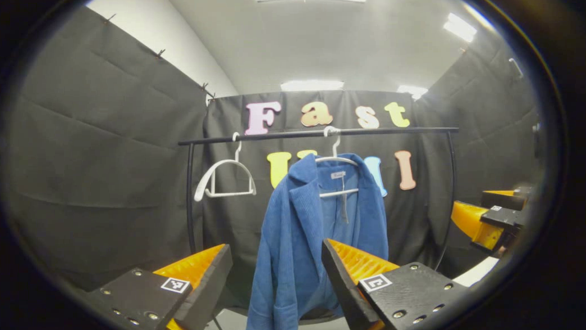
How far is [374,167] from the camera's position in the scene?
1.059 m

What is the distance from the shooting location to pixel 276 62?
7.775 ft

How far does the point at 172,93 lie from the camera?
99.6 cm

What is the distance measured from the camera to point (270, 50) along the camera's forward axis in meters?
2.092

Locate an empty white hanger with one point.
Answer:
[225,179]

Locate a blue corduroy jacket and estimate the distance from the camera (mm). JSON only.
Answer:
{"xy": [304, 240], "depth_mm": 353}

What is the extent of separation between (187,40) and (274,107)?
5.263 feet

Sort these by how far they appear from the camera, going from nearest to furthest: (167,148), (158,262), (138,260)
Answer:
(138,260) → (158,262) → (167,148)

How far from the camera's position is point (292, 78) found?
9.201 feet

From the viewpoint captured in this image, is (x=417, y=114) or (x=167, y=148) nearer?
(x=167, y=148)

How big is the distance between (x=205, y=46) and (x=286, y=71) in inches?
55.06

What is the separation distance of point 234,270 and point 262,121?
1.233 m

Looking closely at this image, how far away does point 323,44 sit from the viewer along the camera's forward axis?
189.6 centimetres

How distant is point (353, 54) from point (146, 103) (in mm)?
2577

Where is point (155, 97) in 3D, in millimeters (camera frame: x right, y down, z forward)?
(-881, -491, 835)

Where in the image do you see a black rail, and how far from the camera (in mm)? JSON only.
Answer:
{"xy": [315, 133], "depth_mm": 499}

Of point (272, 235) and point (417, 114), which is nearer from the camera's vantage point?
point (272, 235)

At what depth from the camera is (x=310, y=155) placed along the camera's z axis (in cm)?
41.3

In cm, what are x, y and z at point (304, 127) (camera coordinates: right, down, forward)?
(9.0, -31.6, 131.0)

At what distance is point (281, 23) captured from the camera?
5.114ft
